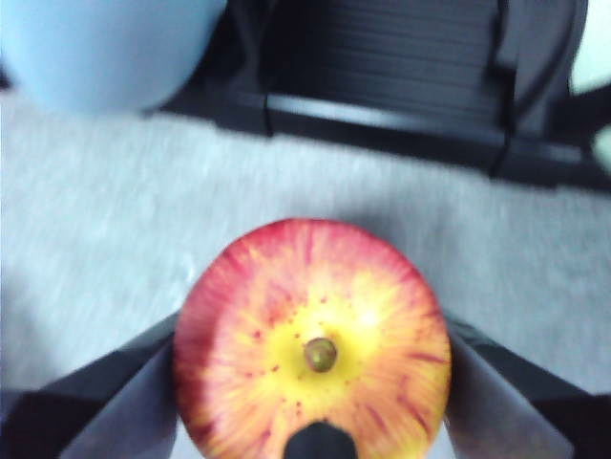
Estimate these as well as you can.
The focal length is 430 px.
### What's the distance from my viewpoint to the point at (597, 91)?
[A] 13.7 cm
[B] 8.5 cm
A

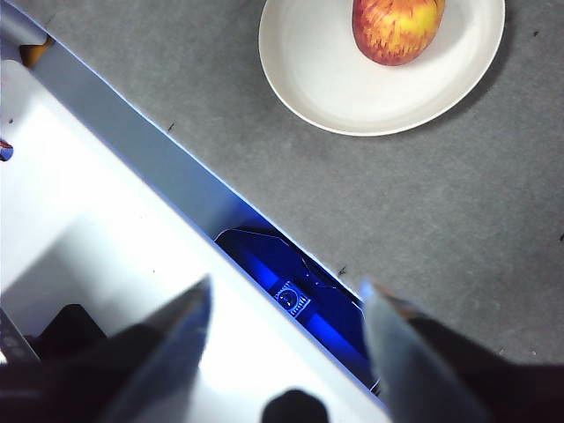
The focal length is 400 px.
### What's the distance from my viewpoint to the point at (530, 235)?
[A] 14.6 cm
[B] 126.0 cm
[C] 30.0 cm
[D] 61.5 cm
C

